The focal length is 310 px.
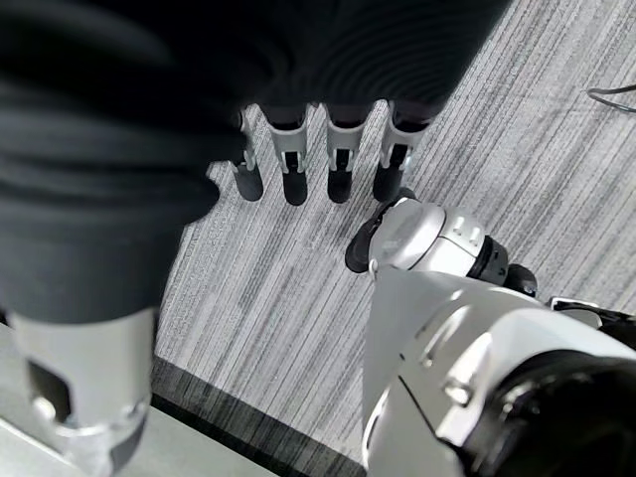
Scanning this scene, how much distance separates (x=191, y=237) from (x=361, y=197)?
0.34 metres

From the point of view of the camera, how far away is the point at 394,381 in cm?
14.3

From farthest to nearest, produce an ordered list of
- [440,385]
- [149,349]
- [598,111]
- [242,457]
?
[242,457], [598,111], [440,385], [149,349]

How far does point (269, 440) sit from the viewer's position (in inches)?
27.40

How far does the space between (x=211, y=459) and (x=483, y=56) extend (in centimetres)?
90.7

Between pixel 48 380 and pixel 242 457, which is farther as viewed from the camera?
pixel 242 457

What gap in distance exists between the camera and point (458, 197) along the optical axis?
0.56 metres

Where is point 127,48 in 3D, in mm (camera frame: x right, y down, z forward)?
(-23, -27, 42)

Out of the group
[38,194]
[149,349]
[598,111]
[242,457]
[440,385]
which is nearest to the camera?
[38,194]

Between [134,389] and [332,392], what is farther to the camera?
[332,392]

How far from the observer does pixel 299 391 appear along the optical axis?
659 millimetres

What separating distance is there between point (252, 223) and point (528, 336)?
539 mm

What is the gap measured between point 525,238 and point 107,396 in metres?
0.66

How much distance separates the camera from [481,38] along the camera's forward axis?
0.221 feet

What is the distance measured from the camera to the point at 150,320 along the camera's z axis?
2.71 inches

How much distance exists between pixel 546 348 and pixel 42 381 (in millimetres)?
140

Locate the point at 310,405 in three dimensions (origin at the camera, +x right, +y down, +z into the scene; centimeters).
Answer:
(1.5, 32.1, 66.1)

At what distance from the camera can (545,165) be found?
53.7cm

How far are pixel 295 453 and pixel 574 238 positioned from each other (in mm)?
694

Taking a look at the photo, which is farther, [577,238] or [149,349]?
[577,238]

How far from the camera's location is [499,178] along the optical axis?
1.799ft

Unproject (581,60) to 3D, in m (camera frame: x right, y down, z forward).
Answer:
(0.456, -0.317, 0.507)

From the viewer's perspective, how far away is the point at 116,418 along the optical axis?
0.07 meters
